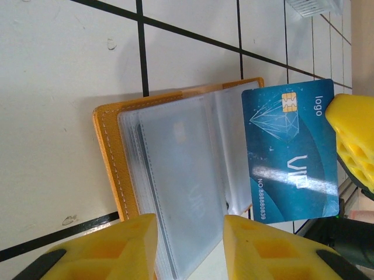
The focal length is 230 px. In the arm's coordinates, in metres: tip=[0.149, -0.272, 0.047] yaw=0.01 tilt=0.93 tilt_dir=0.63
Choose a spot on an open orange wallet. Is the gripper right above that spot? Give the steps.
Open orange wallet: at (175, 169)
Where the gripper would land: (147, 212)
Offset right in the picture ≈ 0.017 m
Offset up in the picture ≈ 0.020 m
Picture right, in the arm's axes = (cos(yaw), sin(yaw)) = (cos(0.01), sin(0.01)) = (1.000, 0.010)
Picture up, in the arm's axes = (-sin(yaw), cos(yaw)) = (-0.010, 1.000)
Move = offset right × picture right + offset up × picture up = 0.017 × (1.000, 0.010) + 0.020 × (-0.010, 1.000) = (0.017, 0.020) m
New position = tip + move = (0.149, -0.272) + (0.017, 0.020) = (0.166, -0.252) m
Distance to move = √(0.017² + 0.020²) = 0.026 m
Lined up (within 0.02 m)? 0.026 ≥ 0.02, so no
